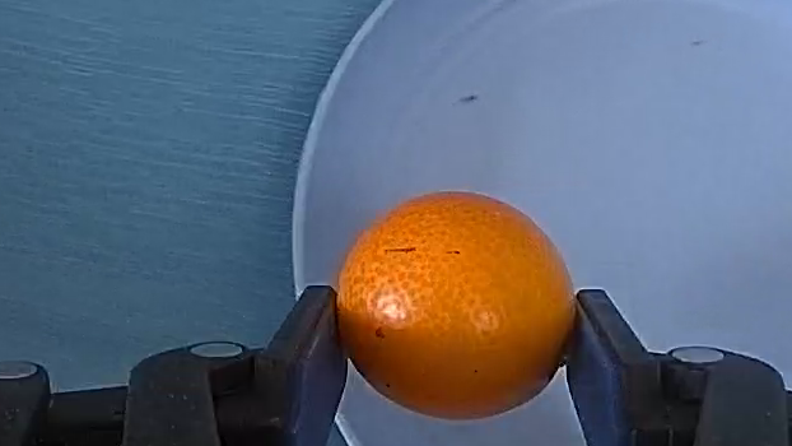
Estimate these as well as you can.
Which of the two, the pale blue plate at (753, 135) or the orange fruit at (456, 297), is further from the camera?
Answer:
the pale blue plate
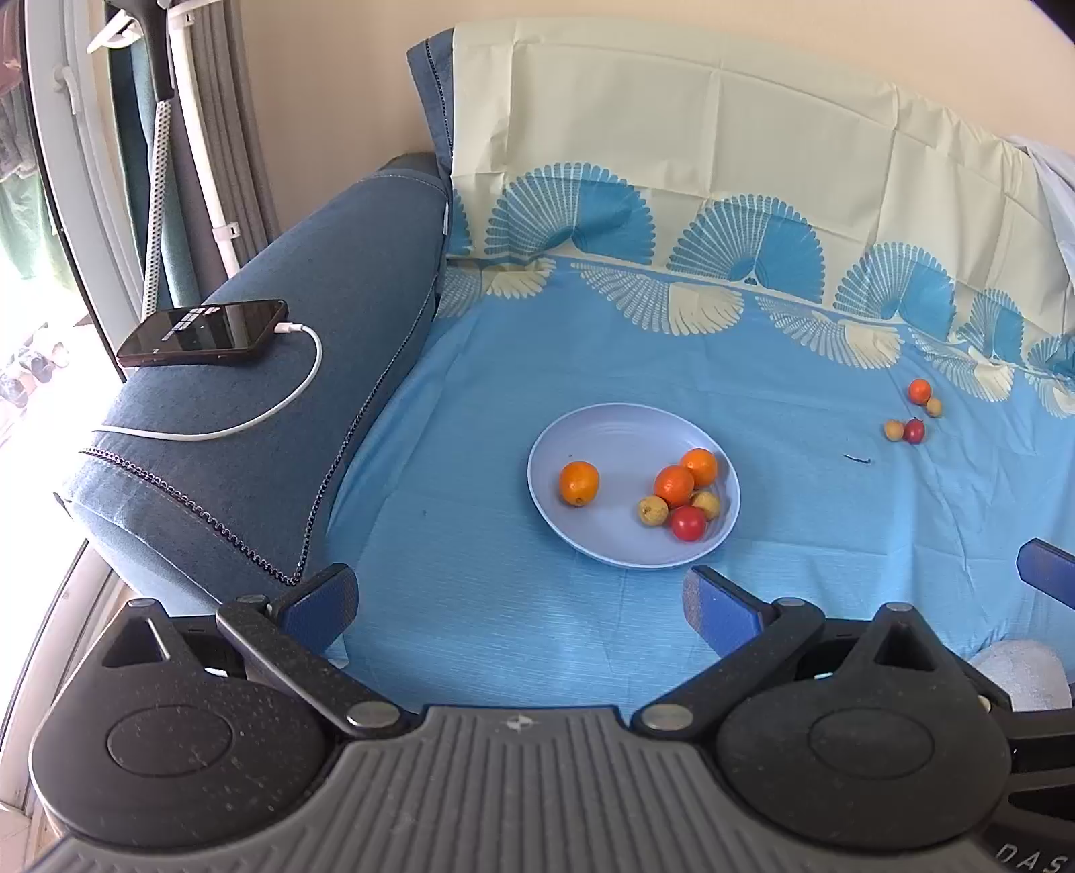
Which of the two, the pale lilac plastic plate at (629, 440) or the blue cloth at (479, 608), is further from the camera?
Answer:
the pale lilac plastic plate
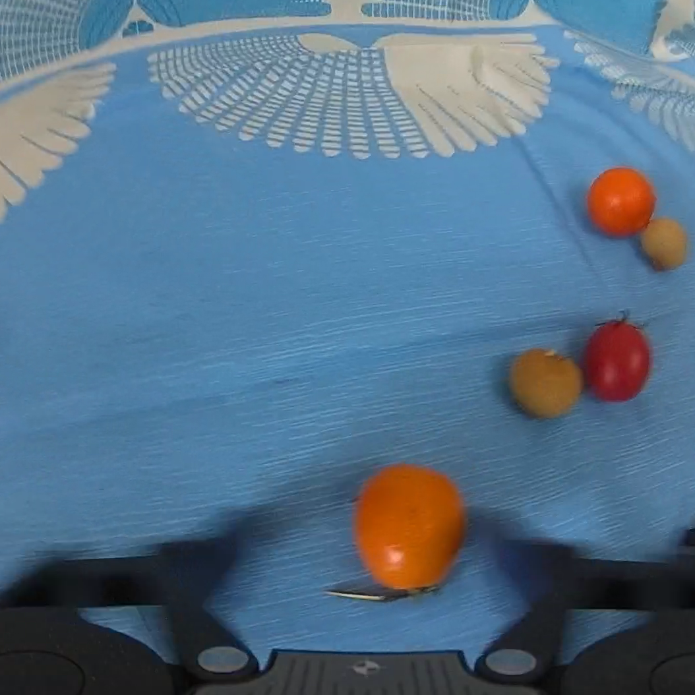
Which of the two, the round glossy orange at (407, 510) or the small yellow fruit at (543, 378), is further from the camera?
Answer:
the small yellow fruit
